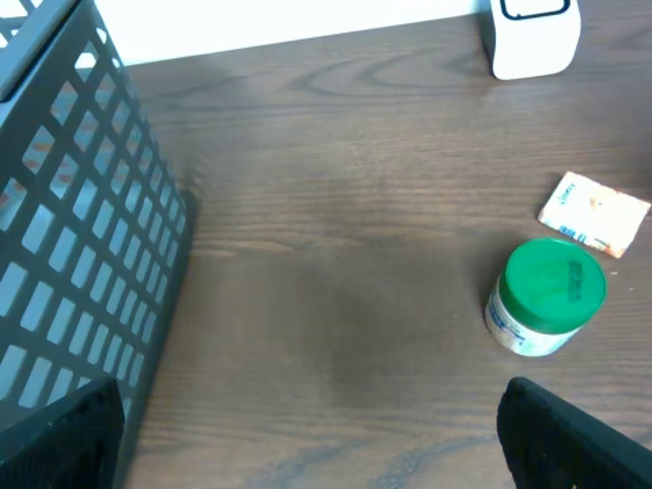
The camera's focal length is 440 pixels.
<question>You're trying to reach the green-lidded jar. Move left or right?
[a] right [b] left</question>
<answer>[a] right</answer>
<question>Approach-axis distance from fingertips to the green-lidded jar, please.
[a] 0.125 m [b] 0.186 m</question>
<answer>[b] 0.186 m</answer>
